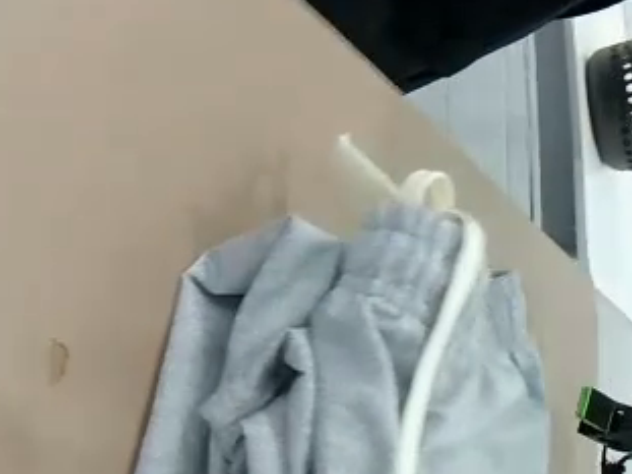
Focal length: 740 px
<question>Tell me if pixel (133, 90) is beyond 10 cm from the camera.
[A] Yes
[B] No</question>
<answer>[A]</answer>
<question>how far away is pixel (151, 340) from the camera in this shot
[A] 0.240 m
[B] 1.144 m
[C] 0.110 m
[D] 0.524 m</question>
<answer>[A]</answer>
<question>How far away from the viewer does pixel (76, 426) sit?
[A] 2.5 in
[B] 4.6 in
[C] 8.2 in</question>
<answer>[C]</answer>
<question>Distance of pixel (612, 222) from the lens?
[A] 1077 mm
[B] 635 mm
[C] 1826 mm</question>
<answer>[A]</answer>
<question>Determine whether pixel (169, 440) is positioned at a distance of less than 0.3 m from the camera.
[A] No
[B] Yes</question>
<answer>[B]</answer>
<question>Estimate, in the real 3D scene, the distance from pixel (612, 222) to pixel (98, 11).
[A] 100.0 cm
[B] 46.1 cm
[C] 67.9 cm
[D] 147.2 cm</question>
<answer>[A]</answer>
